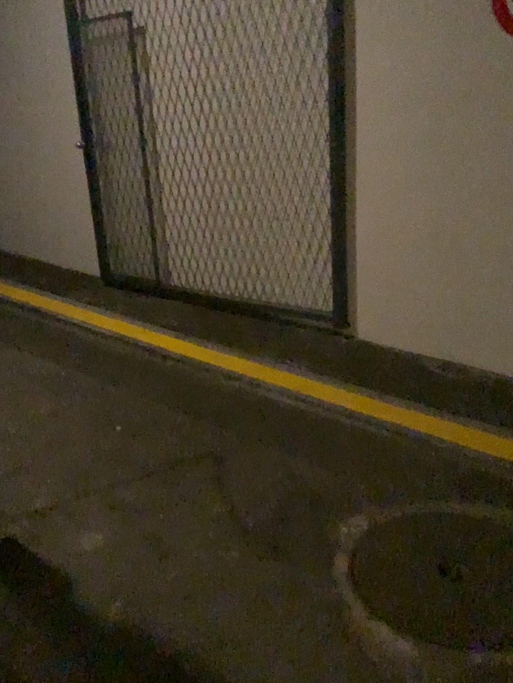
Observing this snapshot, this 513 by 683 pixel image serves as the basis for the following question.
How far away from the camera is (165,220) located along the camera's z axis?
491cm

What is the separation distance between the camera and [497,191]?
3178 mm

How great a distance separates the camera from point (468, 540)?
7.66 feet

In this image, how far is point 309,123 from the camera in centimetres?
381

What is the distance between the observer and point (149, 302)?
4.97 meters

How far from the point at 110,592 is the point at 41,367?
2.14 metres

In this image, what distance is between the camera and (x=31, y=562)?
92.0 inches

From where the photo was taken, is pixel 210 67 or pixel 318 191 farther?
pixel 210 67

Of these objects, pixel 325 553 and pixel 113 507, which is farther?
pixel 113 507

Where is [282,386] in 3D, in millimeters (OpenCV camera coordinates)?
(135, 233, 3516)

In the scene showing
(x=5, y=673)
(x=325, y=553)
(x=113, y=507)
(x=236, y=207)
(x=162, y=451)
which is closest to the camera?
(x=5, y=673)

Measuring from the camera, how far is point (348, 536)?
238 cm

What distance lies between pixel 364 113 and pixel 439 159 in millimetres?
494

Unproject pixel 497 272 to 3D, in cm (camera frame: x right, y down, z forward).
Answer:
(116, -33, 330)

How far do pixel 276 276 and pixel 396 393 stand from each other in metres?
1.30

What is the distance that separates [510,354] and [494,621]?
5.48 ft

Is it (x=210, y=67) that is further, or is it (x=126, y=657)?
(x=210, y=67)

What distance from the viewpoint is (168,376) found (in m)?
3.78

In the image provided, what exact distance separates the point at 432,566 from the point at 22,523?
1.48 meters

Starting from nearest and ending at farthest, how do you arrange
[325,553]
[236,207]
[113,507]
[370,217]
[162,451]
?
[325,553], [113,507], [162,451], [370,217], [236,207]

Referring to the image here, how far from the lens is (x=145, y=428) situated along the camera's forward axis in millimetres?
3233

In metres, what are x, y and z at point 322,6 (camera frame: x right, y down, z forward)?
(0.34, -1.75, 3.54)

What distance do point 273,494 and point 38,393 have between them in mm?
1637
